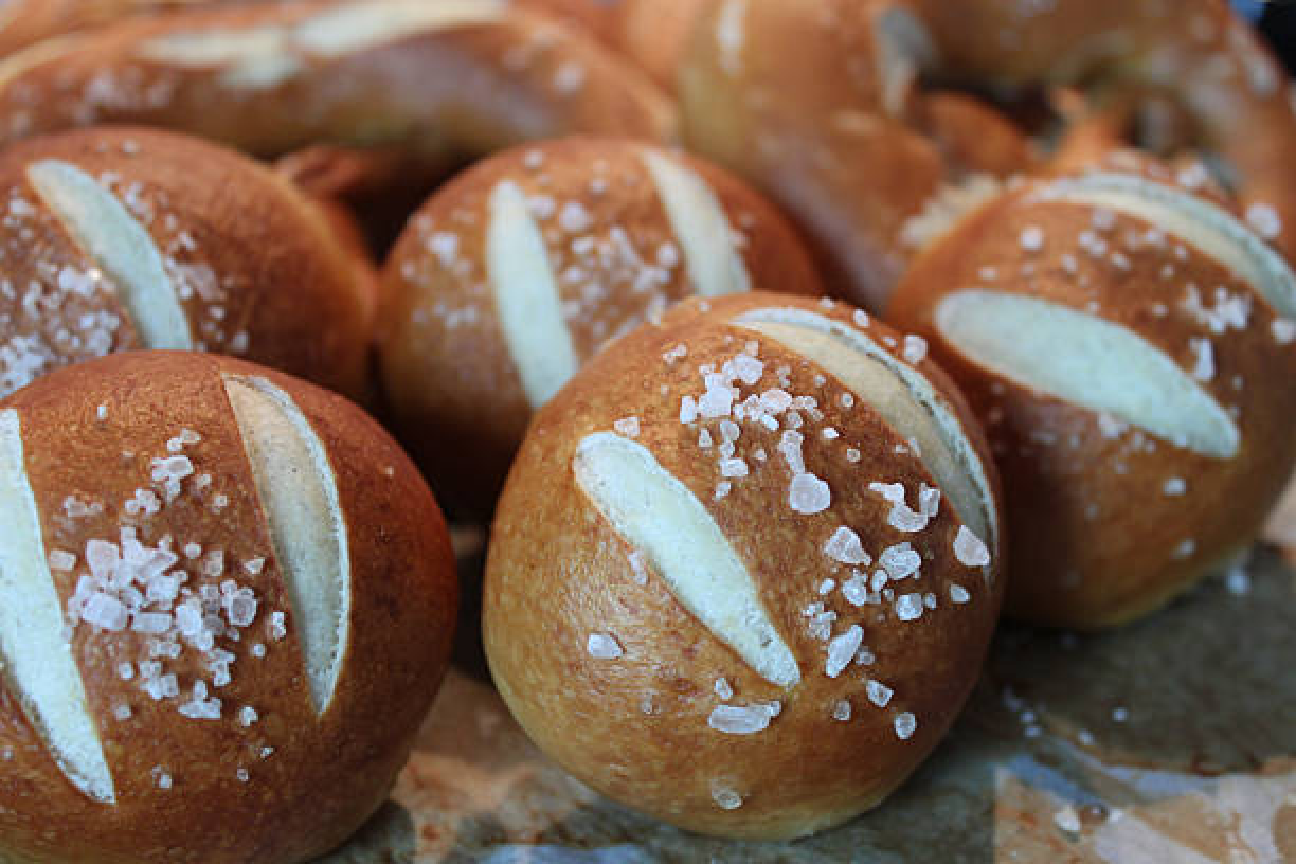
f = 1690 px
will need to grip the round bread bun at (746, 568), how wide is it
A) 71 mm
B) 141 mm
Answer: A
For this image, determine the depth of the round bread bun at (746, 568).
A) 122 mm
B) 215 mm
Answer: B
